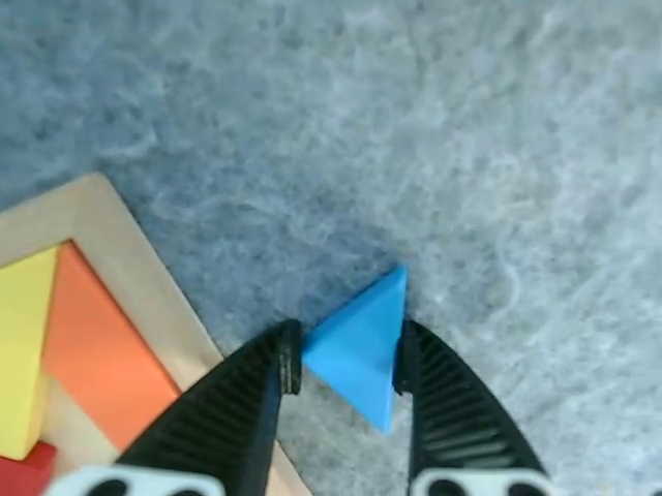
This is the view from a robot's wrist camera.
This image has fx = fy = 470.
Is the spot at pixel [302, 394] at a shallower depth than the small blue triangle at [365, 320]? no
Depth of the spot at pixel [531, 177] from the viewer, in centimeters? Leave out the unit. 9.8
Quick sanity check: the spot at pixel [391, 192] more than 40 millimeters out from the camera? yes
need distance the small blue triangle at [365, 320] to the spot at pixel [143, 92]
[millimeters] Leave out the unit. 67
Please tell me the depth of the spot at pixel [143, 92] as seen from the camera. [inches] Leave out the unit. 3.7
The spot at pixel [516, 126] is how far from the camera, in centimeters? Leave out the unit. 9.4
